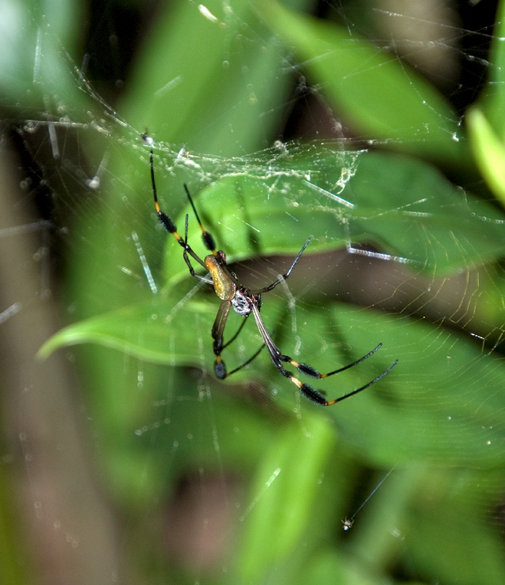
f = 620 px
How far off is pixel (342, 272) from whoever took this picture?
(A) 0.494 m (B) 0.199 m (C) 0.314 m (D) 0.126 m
B
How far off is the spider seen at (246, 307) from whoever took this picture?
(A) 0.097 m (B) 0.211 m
B
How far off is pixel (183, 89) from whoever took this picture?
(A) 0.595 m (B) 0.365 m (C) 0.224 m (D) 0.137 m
C
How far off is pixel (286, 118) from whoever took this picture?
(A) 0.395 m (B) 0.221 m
B
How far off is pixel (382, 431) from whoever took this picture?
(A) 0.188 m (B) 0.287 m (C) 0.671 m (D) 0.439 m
A
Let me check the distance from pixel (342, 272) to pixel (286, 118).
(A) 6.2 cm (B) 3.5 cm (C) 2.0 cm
A
